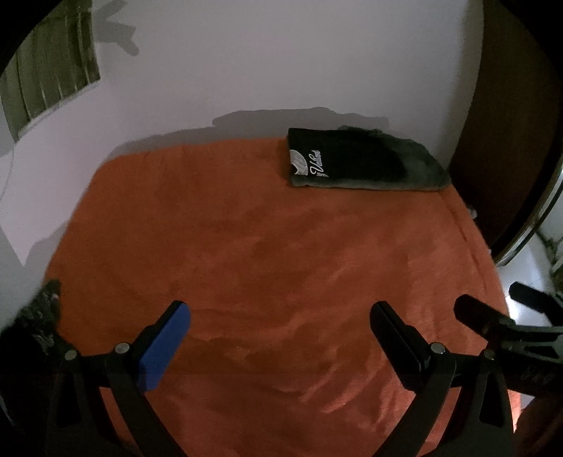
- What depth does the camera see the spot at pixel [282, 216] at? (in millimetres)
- 517 mm
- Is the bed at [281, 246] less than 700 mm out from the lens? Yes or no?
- yes
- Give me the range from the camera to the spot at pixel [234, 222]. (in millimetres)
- 509 mm
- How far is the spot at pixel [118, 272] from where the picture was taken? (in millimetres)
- 410 mm
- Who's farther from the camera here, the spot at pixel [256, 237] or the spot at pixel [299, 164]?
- the spot at pixel [299, 164]
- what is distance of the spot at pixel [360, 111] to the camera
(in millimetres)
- 869 mm
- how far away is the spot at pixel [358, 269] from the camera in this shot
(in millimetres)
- 428 mm
